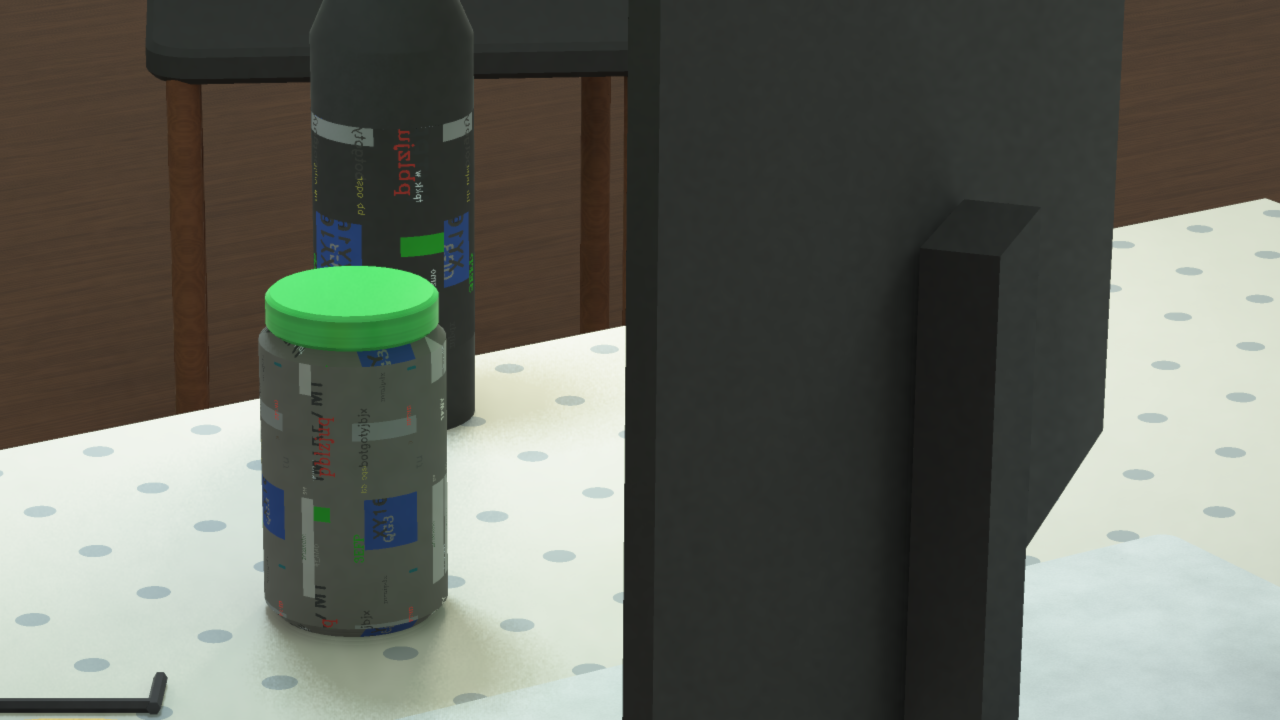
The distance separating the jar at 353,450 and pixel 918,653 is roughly 0.4 m.
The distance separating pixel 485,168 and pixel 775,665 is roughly 3.5 m.
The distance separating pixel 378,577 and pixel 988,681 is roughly 0.4 m.
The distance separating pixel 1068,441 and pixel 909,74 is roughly 0.3 m.
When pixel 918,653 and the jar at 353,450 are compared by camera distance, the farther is the jar at 353,450.
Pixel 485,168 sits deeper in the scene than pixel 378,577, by 2.9 m.
